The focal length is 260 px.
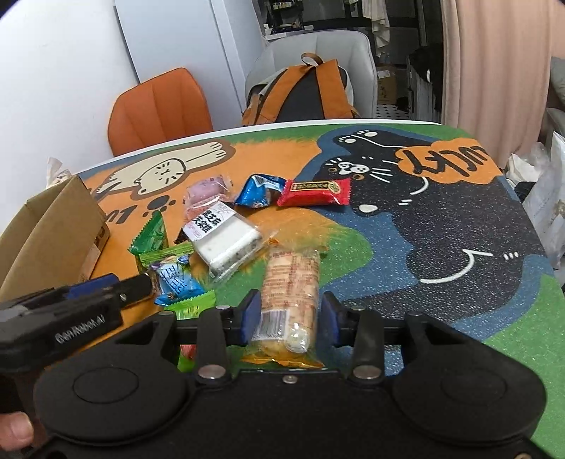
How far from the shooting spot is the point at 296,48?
2.433 ft

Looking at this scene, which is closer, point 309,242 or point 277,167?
point 309,242

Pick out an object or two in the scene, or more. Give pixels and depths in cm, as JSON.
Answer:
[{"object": "red packet", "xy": [314, 192], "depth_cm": 25.4}, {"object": "blue packet", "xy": [178, 282], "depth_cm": 19.7}, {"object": "cracker pack", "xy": [293, 282], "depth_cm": 14.1}, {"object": "mat", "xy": [424, 230], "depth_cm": 21.5}]

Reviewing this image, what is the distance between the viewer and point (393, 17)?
2.015 meters

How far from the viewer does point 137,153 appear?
21.70 inches

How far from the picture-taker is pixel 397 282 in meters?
0.184

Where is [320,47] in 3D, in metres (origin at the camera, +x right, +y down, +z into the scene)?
(0.101, -0.609, 0.709)

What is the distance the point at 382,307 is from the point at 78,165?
3.711 ft

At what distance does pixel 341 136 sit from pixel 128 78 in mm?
1183

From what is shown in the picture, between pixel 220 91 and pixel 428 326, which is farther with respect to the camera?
pixel 220 91

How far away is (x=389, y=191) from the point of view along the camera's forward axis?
263 mm

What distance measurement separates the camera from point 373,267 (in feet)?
0.650

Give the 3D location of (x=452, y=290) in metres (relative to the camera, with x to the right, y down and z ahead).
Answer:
(0.122, 0.043, 0.167)

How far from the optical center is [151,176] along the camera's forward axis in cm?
41.7

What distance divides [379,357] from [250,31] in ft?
4.525

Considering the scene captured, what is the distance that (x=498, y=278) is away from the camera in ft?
0.528

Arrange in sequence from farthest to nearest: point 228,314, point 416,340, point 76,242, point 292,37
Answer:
1. point 292,37
2. point 76,242
3. point 228,314
4. point 416,340

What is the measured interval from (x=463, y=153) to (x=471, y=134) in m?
1.353
